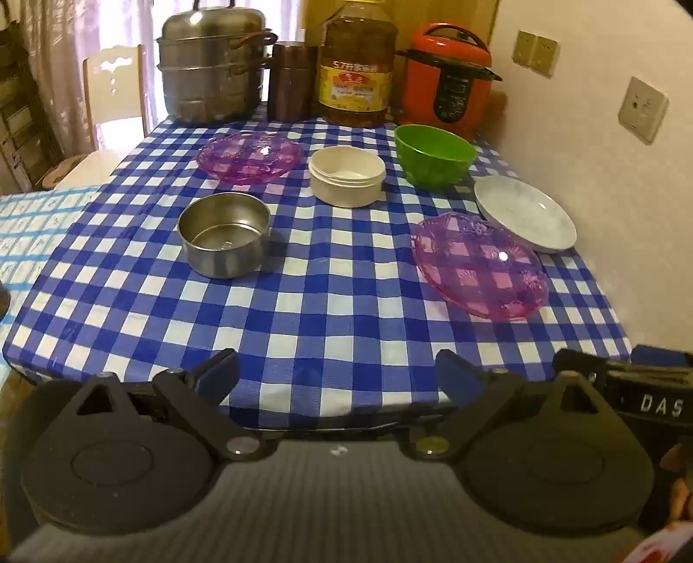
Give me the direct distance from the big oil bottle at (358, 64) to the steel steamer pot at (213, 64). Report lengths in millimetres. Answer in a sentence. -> From the big oil bottle at (358, 64) to the steel steamer pot at (213, 64) it is 312 mm.
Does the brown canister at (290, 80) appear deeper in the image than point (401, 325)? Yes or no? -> Yes
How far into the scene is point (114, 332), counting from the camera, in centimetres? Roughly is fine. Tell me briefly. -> The range from the camera to point (114, 332) is 28 cm.
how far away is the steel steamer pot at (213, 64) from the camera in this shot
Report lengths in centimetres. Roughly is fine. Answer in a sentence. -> The camera is separated from the steel steamer pot at (213, 64) by 55 cm.
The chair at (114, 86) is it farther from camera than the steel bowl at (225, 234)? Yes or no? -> Yes
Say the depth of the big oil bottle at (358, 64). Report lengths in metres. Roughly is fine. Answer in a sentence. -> The camera sees the big oil bottle at (358, 64) at a depth of 0.59 m.
